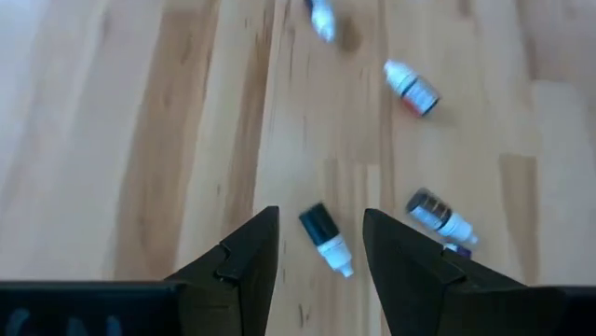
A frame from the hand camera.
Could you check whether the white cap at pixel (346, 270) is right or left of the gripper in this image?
right

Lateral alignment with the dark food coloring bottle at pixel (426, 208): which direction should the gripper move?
right

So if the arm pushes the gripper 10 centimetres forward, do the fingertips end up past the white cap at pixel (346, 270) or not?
yes

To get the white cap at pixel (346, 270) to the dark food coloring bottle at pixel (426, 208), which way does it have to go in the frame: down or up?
up

